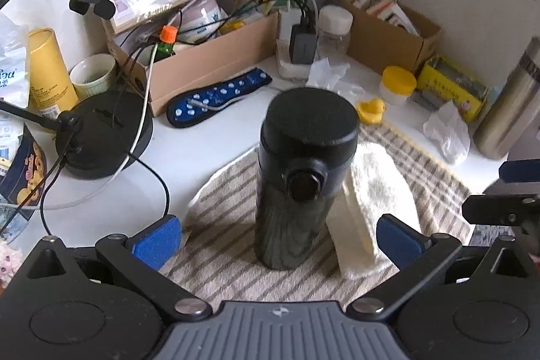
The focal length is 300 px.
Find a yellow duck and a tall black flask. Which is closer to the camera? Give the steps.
Yellow duck: at (372, 109), depth ≈ 46.3 cm
Tall black flask: at (301, 178), depth ≈ 16.4 cm
Compare the depths: 16.4 < 46.3
Closer: tall black flask
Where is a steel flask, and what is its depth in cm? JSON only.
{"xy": [519, 99], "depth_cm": 37.5}
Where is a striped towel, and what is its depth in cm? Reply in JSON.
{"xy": [424, 174], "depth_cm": 42.1}
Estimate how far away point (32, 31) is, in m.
0.334
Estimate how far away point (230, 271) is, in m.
0.306
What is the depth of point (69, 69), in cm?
44.4
